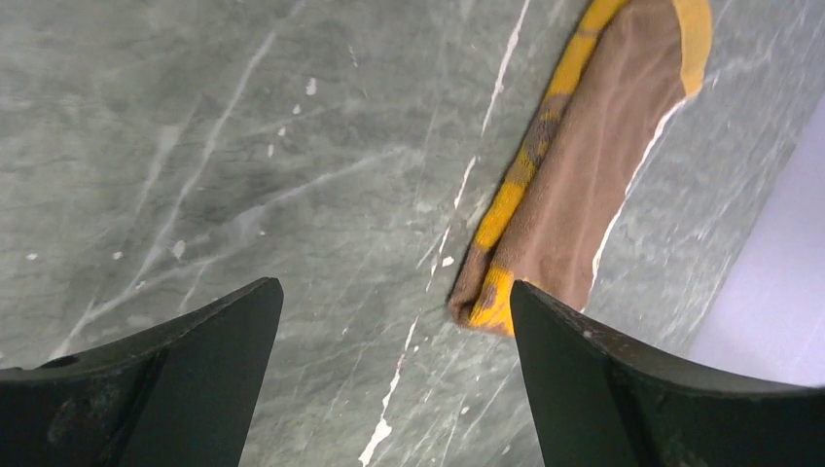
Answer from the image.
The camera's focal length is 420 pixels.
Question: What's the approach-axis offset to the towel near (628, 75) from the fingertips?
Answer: Looking down the gripper's axis, the fingertips are behind the towel near (628, 75) by 16.7 cm.

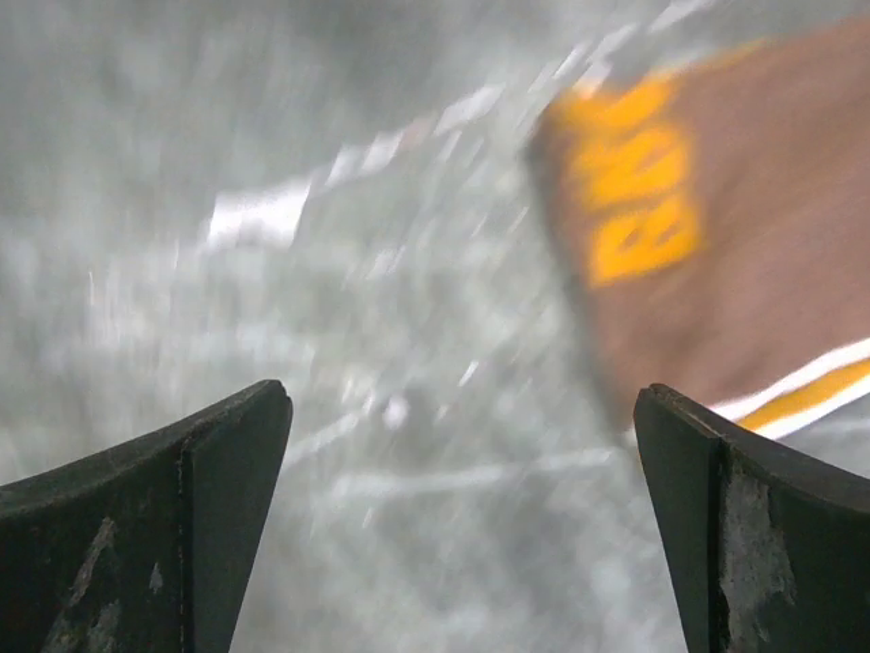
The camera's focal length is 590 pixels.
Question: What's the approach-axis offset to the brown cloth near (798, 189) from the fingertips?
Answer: Looking down the gripper's axis, the fingertips are behind the brown cloth near (798, 189) by 10.6 cm.

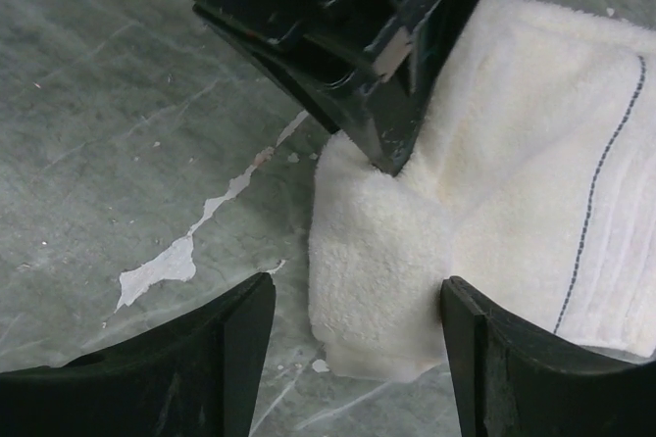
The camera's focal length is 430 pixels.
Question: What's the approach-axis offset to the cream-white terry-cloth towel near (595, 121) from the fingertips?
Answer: Looking down the gripper's axis, the fingertips are behind the cream-white terry-cloth towel near (595, 121) by 7.8 cm.

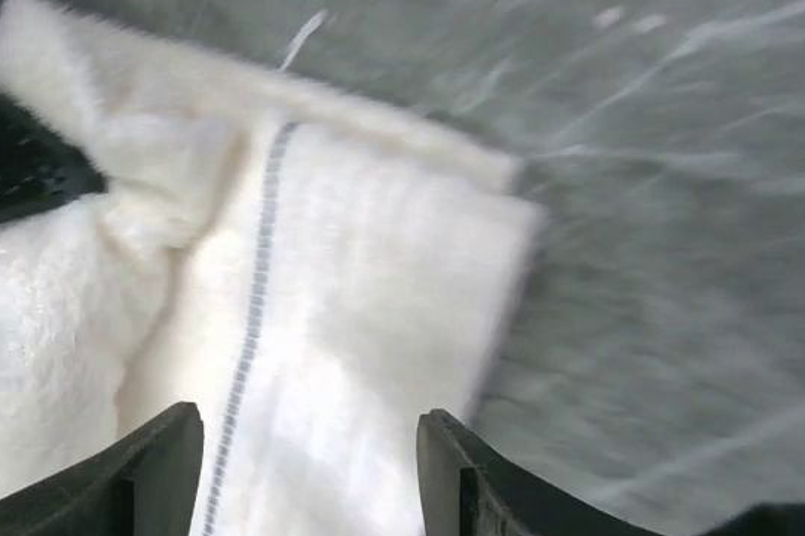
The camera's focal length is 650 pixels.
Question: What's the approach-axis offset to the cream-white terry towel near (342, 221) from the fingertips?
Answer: Looking down the gripper's axis, the fingertips are behind the cream-white terry towel near (342, 221) by 6.3 cm.

